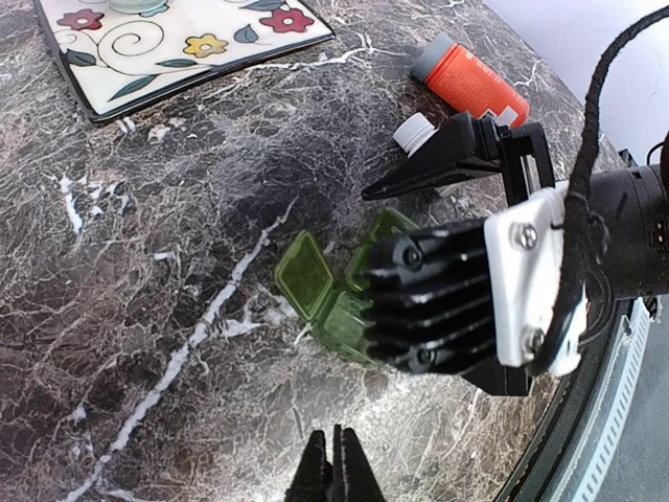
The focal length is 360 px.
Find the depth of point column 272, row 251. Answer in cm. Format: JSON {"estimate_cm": 19.9}
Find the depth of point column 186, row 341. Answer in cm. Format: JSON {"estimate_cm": 16.7}
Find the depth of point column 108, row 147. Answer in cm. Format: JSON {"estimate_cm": 18.6}
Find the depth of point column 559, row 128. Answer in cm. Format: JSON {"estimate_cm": 39.2}
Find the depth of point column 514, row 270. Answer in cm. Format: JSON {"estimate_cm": 7.2}
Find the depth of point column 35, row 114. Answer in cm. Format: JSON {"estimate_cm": 17.4}
